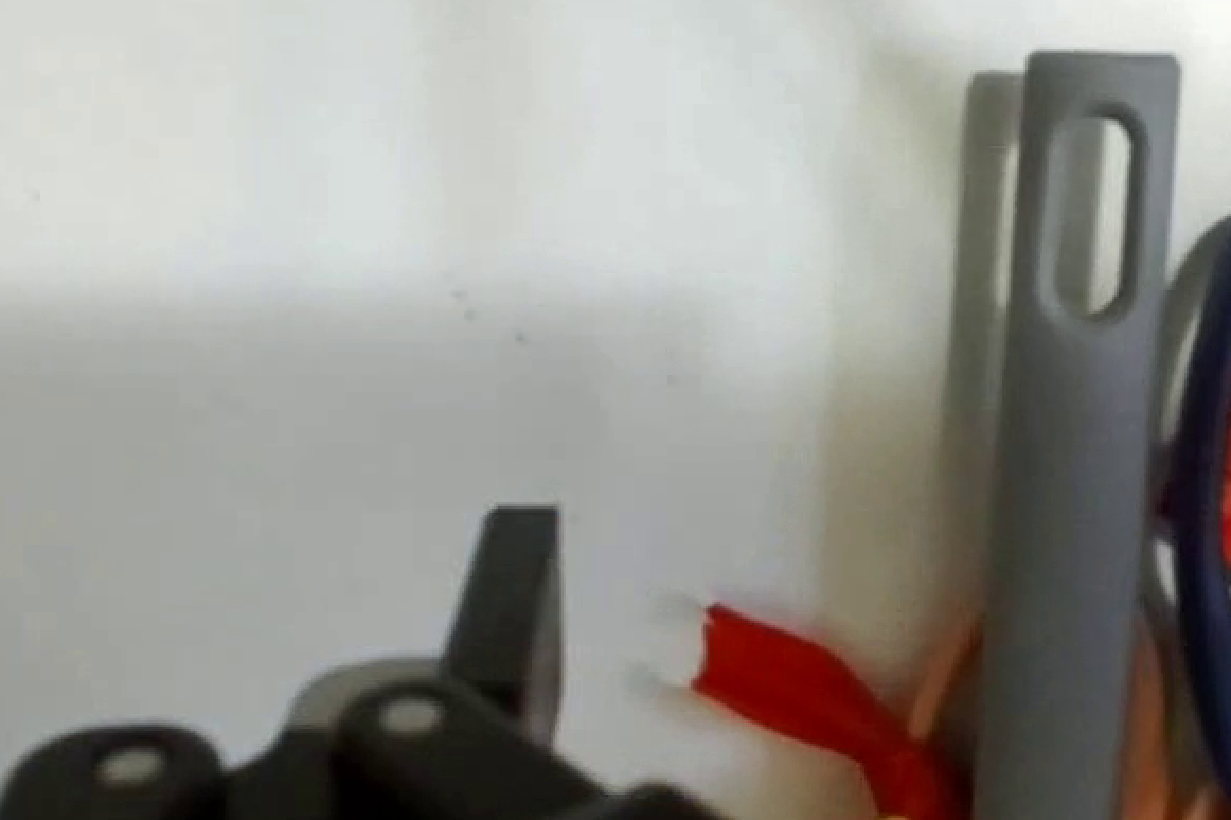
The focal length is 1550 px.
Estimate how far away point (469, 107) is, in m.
0.214
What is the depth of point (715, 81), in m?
0.213
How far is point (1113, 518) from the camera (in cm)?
20.6
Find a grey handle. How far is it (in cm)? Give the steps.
Position in the image: (1085, 378)
Endpoints: (995, 476), (1154, 487)
Span in pixels = √((1154 − 995)² + (487 − 476)²) = 159 px
True span ≈ 2.1 cm
Depth = focal length × true span / span in pixels = 1550 × 2.1 / 159 = 20.5 cm
